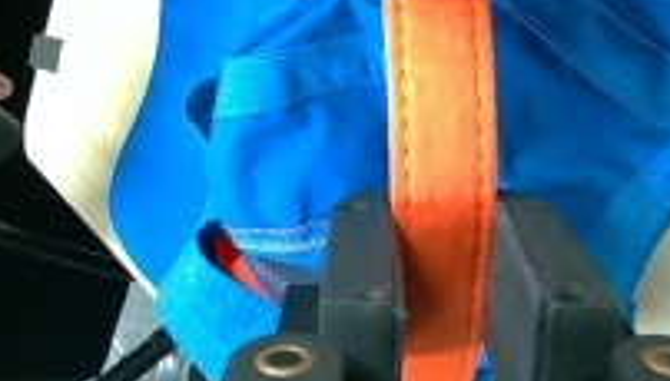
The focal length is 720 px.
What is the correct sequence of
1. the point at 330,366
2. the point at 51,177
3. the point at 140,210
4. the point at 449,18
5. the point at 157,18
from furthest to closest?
1. the point at 51,177
2. the point at 157,18
3. the point at 140,210
4. the point at 449,18
5. the point at 330,366

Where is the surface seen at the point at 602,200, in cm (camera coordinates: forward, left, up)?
(11.9, -4.5, -0.2)

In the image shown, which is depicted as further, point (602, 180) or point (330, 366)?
point (602, 180)

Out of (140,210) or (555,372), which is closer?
(555,372)

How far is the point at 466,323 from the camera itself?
106mm

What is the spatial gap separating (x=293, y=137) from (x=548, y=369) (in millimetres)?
75

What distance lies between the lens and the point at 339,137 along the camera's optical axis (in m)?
0.131

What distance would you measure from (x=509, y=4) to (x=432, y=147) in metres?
0.030

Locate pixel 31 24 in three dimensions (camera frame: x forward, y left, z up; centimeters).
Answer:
(103.7, 42.3, 23.2)

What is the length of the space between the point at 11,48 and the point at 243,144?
3.277 ft

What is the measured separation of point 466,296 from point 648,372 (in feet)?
0.126

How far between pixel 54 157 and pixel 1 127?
10.9 centimetres

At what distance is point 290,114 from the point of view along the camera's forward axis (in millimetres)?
137

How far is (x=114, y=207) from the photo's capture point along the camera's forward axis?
0.314 metres

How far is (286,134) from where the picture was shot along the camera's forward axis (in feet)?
0.451

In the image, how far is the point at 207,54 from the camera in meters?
0.294

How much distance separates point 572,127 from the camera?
0.115 metres

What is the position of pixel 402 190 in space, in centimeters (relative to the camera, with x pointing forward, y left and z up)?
(9.8, -0.9, 0.0)

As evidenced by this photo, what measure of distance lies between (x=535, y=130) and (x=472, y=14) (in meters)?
0.028

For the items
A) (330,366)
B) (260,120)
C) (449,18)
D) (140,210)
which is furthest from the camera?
(140,210)

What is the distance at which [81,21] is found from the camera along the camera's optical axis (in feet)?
1.359

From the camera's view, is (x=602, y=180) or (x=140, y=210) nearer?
(x=602, y=180)

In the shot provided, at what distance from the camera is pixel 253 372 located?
69 millimetres
